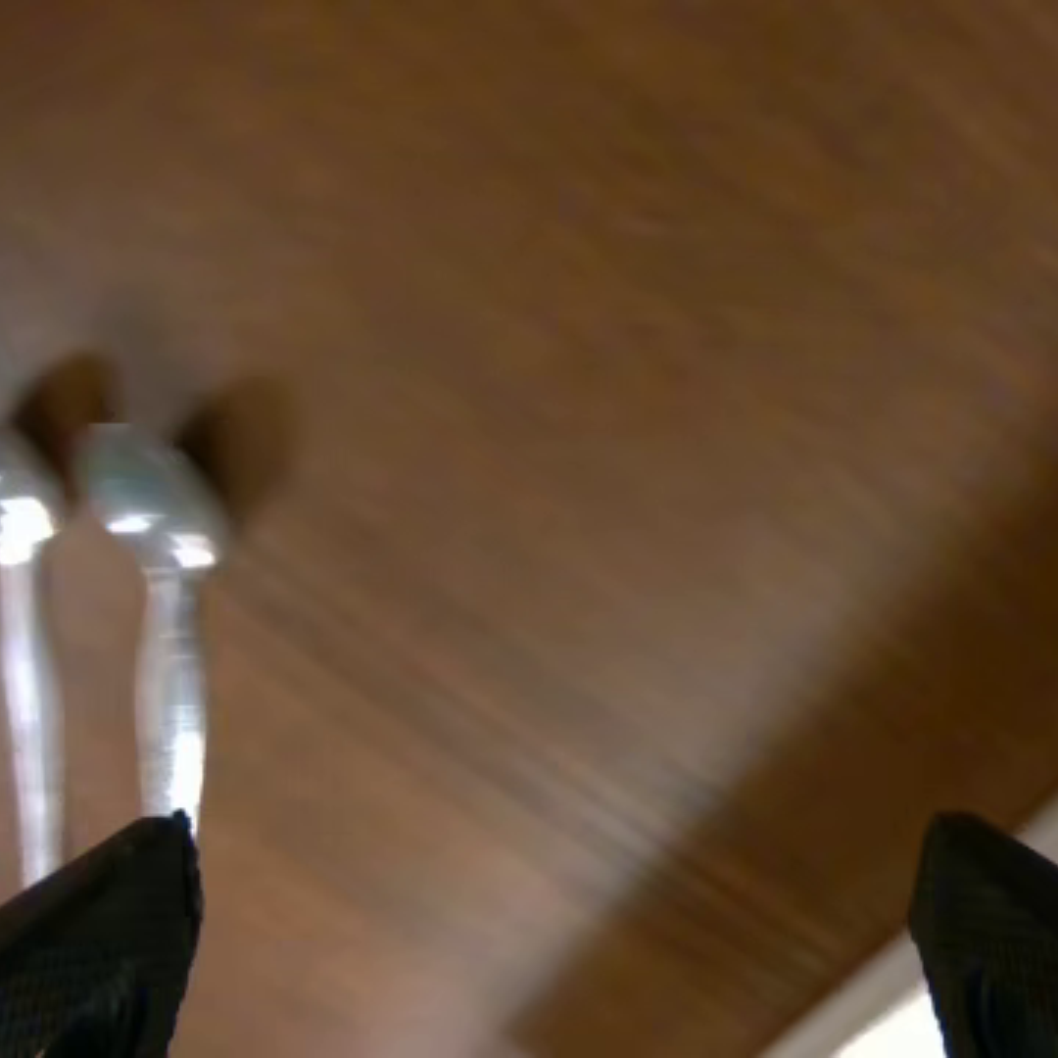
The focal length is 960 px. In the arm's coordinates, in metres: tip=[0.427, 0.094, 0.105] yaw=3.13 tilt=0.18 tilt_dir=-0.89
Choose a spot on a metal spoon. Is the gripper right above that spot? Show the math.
Metal spoon: at (151, 498)
Going straight down, the gripper lands at: (621, 524)
Error right in the image ≈ -0.097 m
Error up in the image ≈ 0.006 m
Image right, in the arm's axes = (cos(yaw), sin(yaw)) = (cos(3.13), sin(3.13)) = (-1.000, 0.012)
Image up, in the arm's axes = (-sin(yaw), cos(yaw)) = (-0.012, -1.000)
Move = error right · image right + error up · image up = -0.097 · (-1.000, 0.012) + 0.006 · (-0.012, -1.000) = (0.097, -0.007) m
Target = tip + move = (0.427, 0.094) + (0.097, -0.007) = (0.524, 0.087) m
Distance to move = √(0.097² + (-0.007)²) = 0.097 m
Lined up (within 0.02 m)? 0.097 ≥ 0.02, so no
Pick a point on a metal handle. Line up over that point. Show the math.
Metal handle: at (33, 700)
Going straight down, the gripper lands at: (621, 524)
Error right in the image ≈ -0.143 m
Error up in the image ≈ -0.053 m
Image right, in the arm's axes = (cos(yaw), sin(yaw)) = (cos(3.13), sin(3.13)) = (-1.000, 0.012)
Image up, in the arm's axes = (-sin(yaw), cos(yaw)) = (-0.012, -1.000)
Move = error right · image right + error up · image up = -0.143 · (-1.000, 0.012) + (-0.053) · (-0.012, -1.000) = (0.144, 0.051) m
Target = tip + move = (0.427, 0.094) + (0.144, 0.051) = (0.571, 0.145) m
Distance to move = √(0.144² + 0.051²) = 0.153 m
Lined up to begin with (within 0.02 m)? 0.153 ≥ 0.02, so no
